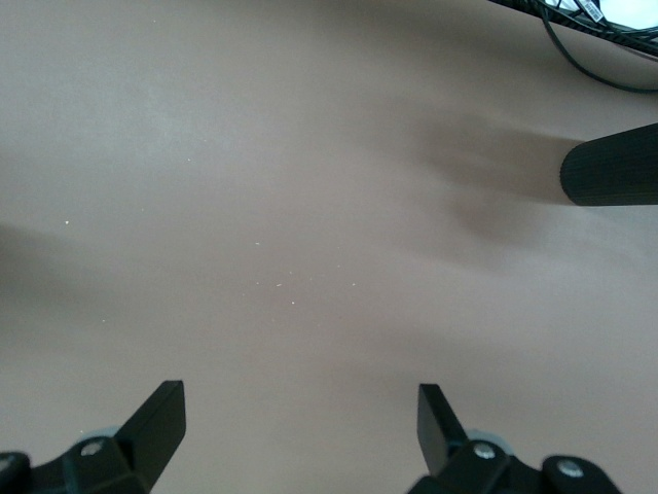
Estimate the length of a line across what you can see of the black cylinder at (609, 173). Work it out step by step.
Real size ~ 8.6 cm
Edges: (609, 137), (609, 205)
Apparent size = 205 - 137 = 68 px
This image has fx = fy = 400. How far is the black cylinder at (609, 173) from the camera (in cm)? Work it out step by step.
Distance from the camera = focal length * real size / apparent size = 400 * 8.6 / 68 = 50.6 cm
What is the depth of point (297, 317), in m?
0.585
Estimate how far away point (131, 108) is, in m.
0.545
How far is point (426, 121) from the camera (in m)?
0.570
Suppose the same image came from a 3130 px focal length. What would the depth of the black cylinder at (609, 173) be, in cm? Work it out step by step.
Distance from the camera = focal length * real size / apparent size = 3130 * 8.6 / 68 = 395.9 cm
